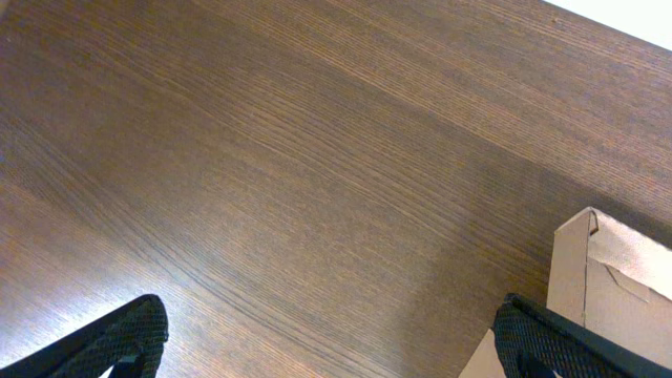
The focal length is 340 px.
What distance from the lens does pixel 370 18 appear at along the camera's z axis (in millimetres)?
359

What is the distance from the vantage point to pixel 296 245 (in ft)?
1.150

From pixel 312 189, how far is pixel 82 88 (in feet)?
0.983

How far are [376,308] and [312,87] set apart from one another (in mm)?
235

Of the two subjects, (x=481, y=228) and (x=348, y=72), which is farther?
(x=348, y=72)

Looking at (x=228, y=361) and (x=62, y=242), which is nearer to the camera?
(x=228, y=361)

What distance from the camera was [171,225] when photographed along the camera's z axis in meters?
0.368

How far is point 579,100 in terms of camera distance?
12.90 inches

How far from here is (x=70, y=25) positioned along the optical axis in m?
0.403

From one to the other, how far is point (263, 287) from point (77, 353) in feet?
0.977

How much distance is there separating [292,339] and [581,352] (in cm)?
31.8

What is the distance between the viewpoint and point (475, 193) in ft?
1.093

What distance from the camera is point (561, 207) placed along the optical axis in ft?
1.059

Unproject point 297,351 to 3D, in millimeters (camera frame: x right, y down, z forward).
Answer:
(-40, 163, 342)

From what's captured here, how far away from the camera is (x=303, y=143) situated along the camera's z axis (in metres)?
0.358

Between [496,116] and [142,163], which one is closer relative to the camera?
[496,116]

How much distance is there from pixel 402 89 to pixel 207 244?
26.1 cm

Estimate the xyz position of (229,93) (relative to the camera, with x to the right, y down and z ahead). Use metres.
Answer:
(-0.118, -0.105, 0.372)

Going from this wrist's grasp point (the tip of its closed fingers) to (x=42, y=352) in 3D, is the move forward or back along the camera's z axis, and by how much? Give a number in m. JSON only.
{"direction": "back", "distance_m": 0.033}

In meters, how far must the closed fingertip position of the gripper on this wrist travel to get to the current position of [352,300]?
0.257

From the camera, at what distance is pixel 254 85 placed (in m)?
0.369

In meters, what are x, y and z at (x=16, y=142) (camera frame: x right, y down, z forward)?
(-0.380, -0.056, 0.399)

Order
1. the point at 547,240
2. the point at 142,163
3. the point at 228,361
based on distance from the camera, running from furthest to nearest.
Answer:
1. the point at 142,163
2. the point at 228,361
3. the point at 547,240

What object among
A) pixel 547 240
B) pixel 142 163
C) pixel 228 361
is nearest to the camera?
pixel 547 240

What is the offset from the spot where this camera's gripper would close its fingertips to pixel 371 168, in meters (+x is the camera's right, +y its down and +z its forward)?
(0.035, -0.056, 0.252)

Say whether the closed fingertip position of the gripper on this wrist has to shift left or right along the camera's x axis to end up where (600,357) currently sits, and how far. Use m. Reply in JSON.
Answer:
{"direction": "right", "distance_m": 0.048}

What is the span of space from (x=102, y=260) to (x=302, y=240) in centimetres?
22.9
